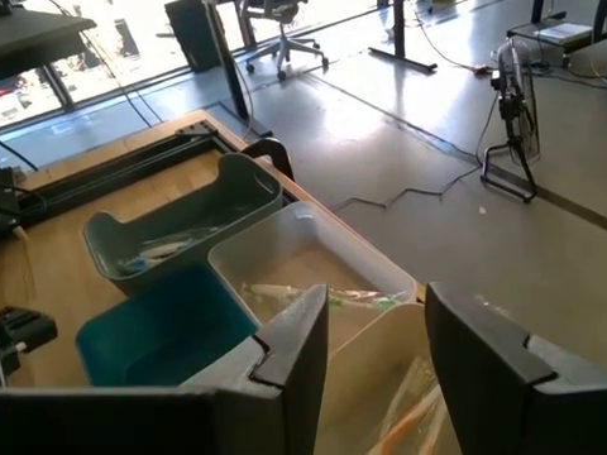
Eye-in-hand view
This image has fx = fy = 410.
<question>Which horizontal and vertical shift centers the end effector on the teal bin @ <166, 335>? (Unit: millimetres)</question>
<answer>194 to the left, 196 down</answer>
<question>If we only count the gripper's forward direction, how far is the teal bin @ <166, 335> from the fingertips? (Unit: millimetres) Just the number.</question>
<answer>255</answer>
